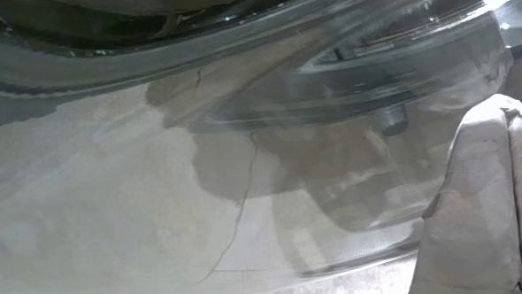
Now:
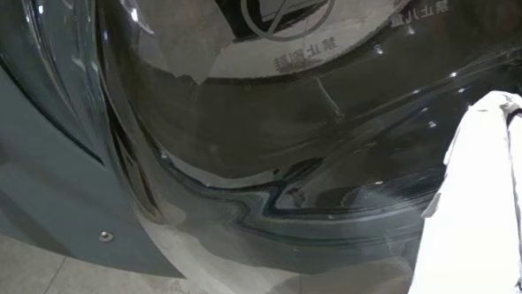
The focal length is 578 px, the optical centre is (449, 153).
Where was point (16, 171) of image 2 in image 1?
out of view
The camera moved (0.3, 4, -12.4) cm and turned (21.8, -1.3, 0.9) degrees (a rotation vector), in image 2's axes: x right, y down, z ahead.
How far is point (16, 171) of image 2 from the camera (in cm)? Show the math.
Match in image 1: out of view, so can't triangulate
Depth ≈ 30.2 cm
